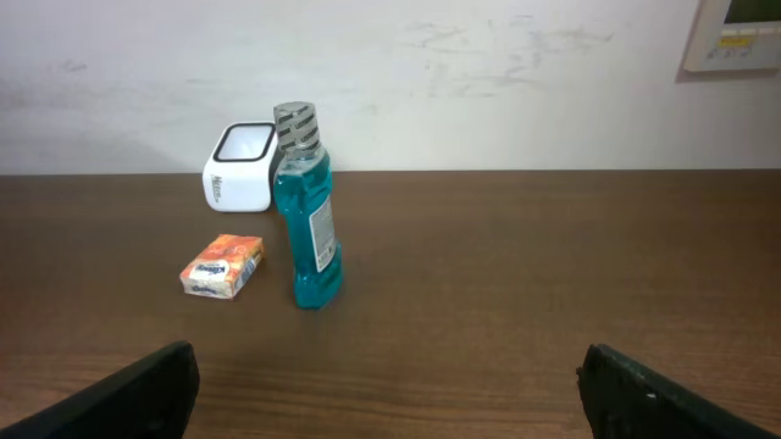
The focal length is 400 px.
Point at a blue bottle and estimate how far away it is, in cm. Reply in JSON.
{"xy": [302, 178], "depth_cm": 29.6}
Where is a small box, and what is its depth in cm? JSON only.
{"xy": [215, 274], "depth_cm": 37.5}
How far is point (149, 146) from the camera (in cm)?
65.8
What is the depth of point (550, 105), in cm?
57.0
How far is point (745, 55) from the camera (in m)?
0.509
